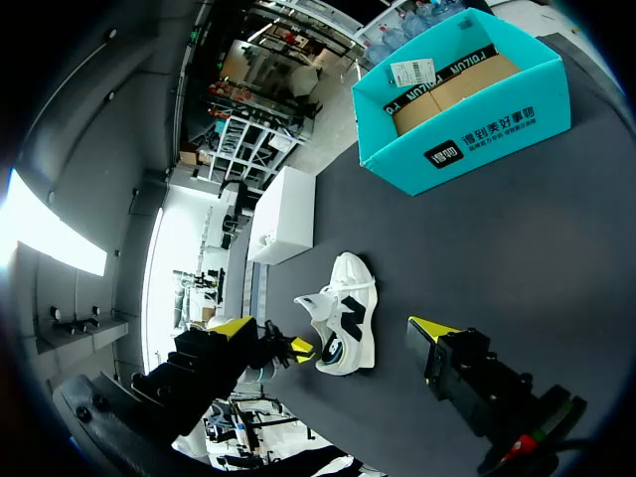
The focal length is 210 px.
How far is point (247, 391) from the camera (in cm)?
175.9
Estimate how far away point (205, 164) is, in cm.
402.8
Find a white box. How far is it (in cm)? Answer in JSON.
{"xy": [283, 213], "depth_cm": 68.5}
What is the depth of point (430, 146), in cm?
27.4
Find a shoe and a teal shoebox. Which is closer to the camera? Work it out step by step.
Shoe: at (341, 310), depth ≈ 42.4 cm
Teal shoebox: at (444, 141), depth ≈ 25.8 cm
Depths: 25.8 < 42.4
Closer: teal shoebox
